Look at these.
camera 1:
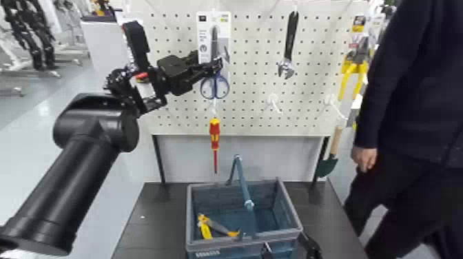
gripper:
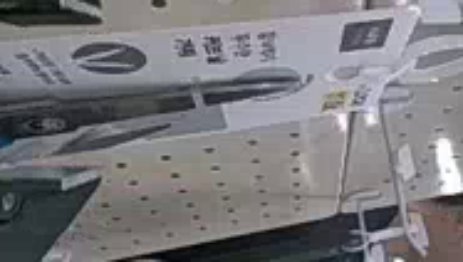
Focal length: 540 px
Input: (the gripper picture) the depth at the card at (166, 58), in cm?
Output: 13.6
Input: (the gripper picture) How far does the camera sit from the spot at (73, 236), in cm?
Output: 46.7
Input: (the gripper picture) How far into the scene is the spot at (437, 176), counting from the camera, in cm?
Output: 46.7
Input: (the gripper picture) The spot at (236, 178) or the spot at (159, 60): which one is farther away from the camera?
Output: spot at (236, 178)
